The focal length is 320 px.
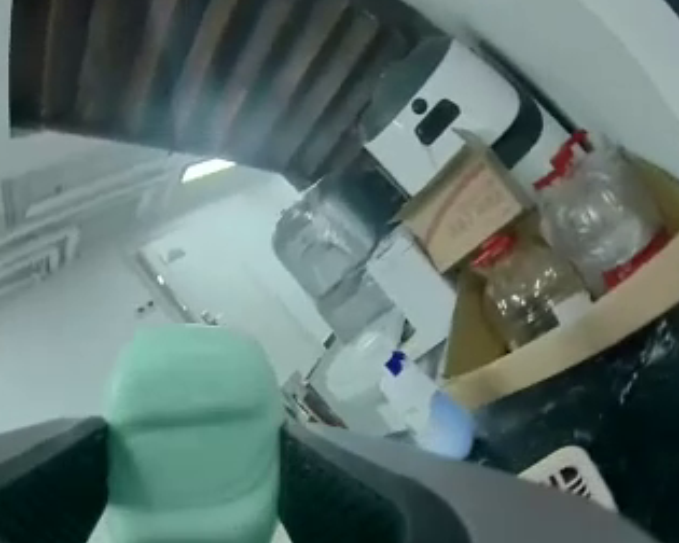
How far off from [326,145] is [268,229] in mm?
1811

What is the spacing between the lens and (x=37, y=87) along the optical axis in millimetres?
1008

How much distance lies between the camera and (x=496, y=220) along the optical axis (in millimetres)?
921

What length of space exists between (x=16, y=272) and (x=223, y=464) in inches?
109.30

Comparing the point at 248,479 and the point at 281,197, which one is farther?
the point at 281,197

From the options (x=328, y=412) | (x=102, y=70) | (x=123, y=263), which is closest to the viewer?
(x=328, y=412)

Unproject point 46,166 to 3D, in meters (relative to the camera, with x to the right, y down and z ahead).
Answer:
(-1.834, -0.714, 1.449)

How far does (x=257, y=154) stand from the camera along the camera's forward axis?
2.207 metres

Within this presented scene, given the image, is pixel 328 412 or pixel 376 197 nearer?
pixel 328 412

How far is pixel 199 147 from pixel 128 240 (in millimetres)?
1390

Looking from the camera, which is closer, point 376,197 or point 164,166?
point 376,197

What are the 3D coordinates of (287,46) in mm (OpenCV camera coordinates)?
(-201, -1285, 1651)

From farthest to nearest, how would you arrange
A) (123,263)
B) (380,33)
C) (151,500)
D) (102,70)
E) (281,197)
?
(281,197)
(123,263)
(380,33)
(102,70)
(151,500)

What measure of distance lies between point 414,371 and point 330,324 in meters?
1.380

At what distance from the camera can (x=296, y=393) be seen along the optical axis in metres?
0.476

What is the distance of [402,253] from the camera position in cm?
105.7

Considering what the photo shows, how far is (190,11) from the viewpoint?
121.4cm

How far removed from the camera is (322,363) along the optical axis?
3.367 m

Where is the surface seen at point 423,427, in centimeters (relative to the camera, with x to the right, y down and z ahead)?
(9.7, 16.3, 35.3)

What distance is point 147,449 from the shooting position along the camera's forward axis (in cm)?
7.9

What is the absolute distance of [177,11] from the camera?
1.148 metres

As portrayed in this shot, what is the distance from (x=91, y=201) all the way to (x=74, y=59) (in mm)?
1128

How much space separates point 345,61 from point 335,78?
12.6 centimetres
